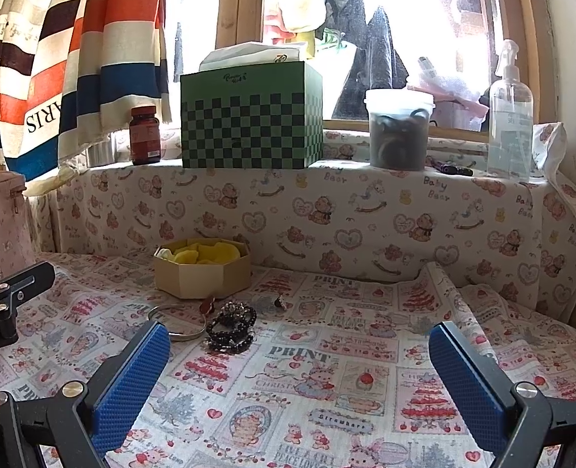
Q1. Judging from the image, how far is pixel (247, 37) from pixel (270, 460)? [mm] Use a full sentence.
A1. Pixel (247, 37) and pixel (270, 460) are 633 mm apart.

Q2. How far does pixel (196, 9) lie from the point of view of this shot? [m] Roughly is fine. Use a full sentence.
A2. The camera sees pixel (196, 9) at a depth of 0.55 m.

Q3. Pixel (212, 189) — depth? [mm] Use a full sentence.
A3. Seen from the camera, pixel (212, 189) lies at a depth of 435 mm.

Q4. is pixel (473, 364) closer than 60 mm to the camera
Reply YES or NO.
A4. NO

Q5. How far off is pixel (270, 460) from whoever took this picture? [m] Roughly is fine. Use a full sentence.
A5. Pixel (270, 460) lies at roughly 0.15 m from the camera.

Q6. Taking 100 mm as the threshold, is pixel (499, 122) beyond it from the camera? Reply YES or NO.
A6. YES

